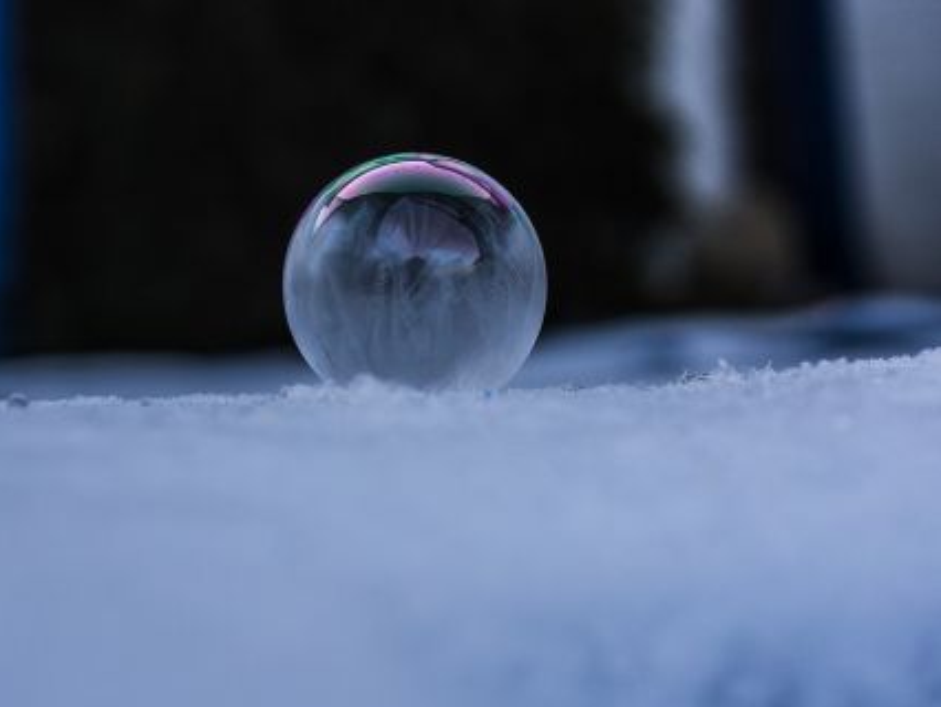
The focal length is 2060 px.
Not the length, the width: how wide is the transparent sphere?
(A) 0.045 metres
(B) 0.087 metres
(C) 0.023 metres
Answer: A
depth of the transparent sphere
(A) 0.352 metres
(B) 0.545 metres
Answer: A
